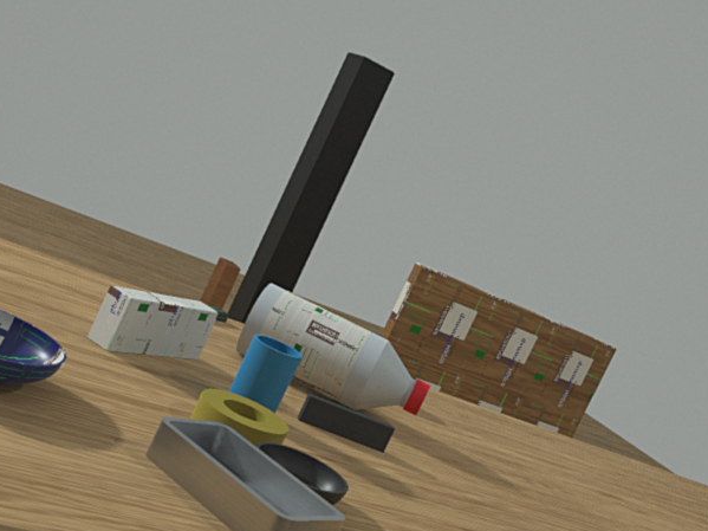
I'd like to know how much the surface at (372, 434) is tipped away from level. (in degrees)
90
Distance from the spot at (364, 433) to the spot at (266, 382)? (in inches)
4.4
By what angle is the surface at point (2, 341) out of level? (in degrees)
38
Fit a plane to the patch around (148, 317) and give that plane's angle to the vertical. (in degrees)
0
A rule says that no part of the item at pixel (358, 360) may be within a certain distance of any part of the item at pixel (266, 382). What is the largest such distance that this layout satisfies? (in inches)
4.3
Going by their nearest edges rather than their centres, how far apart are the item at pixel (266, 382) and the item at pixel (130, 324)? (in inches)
2.6
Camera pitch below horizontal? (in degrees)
6
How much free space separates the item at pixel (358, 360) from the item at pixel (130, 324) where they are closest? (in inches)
2.4
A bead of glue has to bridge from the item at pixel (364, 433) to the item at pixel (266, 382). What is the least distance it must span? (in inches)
1.3
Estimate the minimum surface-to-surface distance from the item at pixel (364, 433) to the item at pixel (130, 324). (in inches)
3.8
